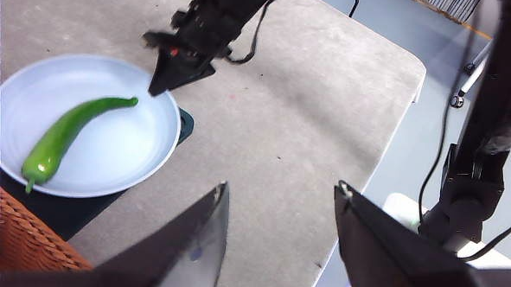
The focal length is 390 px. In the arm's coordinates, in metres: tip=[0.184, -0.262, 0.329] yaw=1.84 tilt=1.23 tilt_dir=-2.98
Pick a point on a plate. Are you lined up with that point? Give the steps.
Plate: at (122, 147)
Going straight down, the gripper lands: below the image
Error right in the image: about -0.126 m
Error up in the image: about 0.270 m
Image right, in the arm's axes = (cos(yaw), sin(yaw)) = (cos(1.84), sin(1.84)) = (-0.266, 0.964)
Image up, in the arm's axes = (-sin(yaw), cos(yaw)) = (-0.964, -0.266)
Move = error right * image right + error up * image up = -0.126 * (-0.266, 0.964) + 0.270 * (-0.964, -0.266) = (-0.227, -0.193) m
Target = tip + move = (0.184, -0.262) + (-0.227, -0.193) = (-0.043, -0.455) m
Distance to move = sqrt((-0.227)^2 + (-0.193)^2) = 0.298 m
Lined up (within 0.02 m)? 0.298 >= 0.02, so no
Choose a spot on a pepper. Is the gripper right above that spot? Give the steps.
Pepper: at (41, 164)
Going straight down, the gripper lands: below the image
Error right in the image: about -0.188 m
Error up in the image: about 0.199 m
Image right, in the arm's axes = (cos(yaw), sin(yaw)) = (cos(1.84), sin(1.84)) = (-0.266, 0.964)
Image up, in the arm's axes = (-sin(yaw), cos(yaw)) = (-0.964, -0.266)
Move = error right * image right + error up * image up = -0.188 * (-0.266, 0.964) + 0.199 * (-0.964, -0.266) = (-0.142, -0.234) m
Target = tip + move = (0.184, -0.262) + (-0.142, -0.234) = (0.042, -0.496) m
Distance to move = sqrt((-0.142)^2 + (-0.234)^2) = 0.274 m
Lined up (within 0.02 m)? 0.274 >= 0.02, so no
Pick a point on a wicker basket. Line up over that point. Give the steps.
Wicker basket: at (29, 245)
Going straight down, the gripper lands: below the image
Error right in the image: about -0.157 m
Error up in the image: about 0.107 m
Image right, in the arm's axes = (cos(yaw), sin(yaw)) = (cos(1.84), sin(1.84)) = (-0.266, 0.964)
Image up, in the arm's axes = (-sin(yaw), cos(yaw)) = (-0.964, -0.266)
Move = error right * image right + error up * image up = -0.157 * (-0.266, 0.964) + 0.107 * (-0.964, -0.266) = (-0.061, -0.180) m
Target = tip + move = (0.184, -0.262) + (-0.061, -0.180) = (0.123, -0.442) m
Distance to move = sqrt((-0.061)^2 + (-0.180)^2) = 0.190 m
Lined up to begin with (within 0.02 m)? 0.190 >= 0.02, so no
